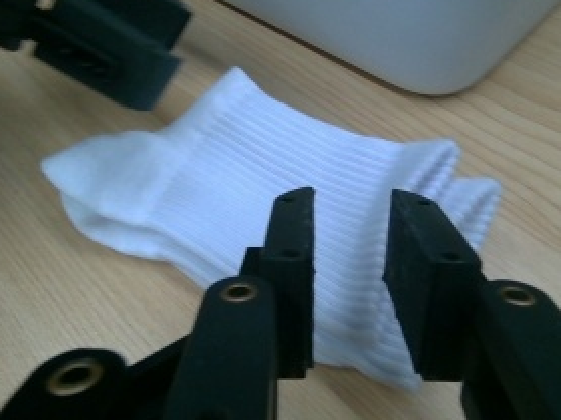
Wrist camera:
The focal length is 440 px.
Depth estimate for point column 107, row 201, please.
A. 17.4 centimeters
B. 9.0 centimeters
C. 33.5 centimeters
A
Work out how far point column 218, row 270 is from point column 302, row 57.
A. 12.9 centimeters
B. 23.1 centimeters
A
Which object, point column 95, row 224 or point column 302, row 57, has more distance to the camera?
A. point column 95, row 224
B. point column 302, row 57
B
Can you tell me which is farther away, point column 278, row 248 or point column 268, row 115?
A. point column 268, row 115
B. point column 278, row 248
A
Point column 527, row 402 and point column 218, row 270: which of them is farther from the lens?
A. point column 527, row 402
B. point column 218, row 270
B
